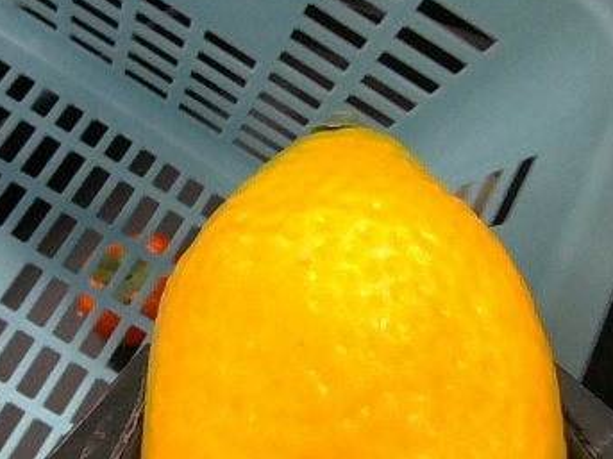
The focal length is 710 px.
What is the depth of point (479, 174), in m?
0.239
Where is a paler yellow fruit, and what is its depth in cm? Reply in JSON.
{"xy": [352, 454], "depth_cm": 6.5}
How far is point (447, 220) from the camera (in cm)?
7.8
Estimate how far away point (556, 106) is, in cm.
20.8
